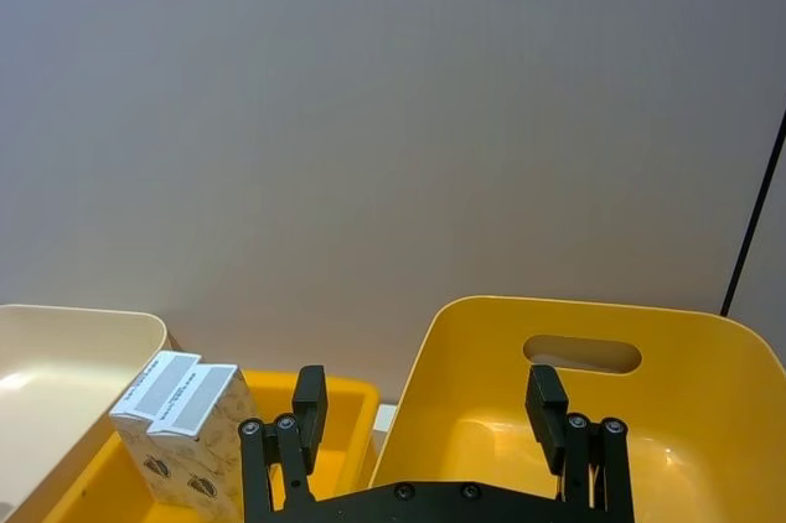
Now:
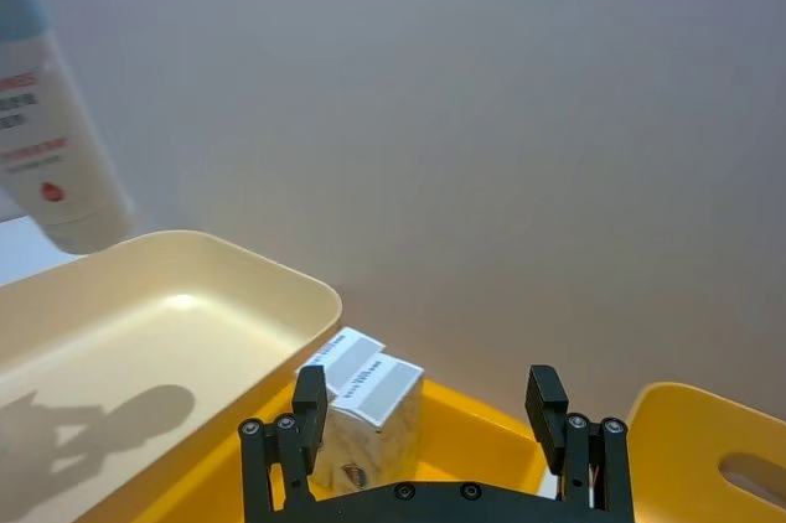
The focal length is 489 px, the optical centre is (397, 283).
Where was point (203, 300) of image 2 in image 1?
[37, 371]
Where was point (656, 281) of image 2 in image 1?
[413, 215]
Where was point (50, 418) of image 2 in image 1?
out of view
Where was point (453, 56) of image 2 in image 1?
[156, 60]
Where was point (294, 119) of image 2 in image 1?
[40, 163]
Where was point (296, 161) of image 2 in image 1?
[63, 204]
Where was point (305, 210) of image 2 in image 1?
[95, 249]
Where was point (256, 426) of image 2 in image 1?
on the gripper
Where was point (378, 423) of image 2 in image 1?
[194, 432]
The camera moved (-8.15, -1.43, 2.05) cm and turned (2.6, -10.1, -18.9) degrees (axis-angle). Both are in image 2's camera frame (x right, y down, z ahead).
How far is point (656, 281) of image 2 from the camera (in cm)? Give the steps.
Same point in image 1: (413, 215)
Lens distortion: small
Corrected for the turn = (413, 215) rotated by (-2.6, 10.1, 18.9) degrees = (517, 259)
Parallax in x = 517 - 656 = -139 px
Pixels from centre = 517 - 397 = 120 px
Depth = (focal length * move right - pixels from centre * move ahead) / parallax = (489 * (-8.15) - 120 * 2.05) / (-139) = (-3985.35 - 246) / (-139) = -4231.35 / (-139) = 30.4 cm
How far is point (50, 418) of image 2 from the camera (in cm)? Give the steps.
Same point in image 1: out of view, so can't triangulate
Estimated depth ≈ 38.8 cm
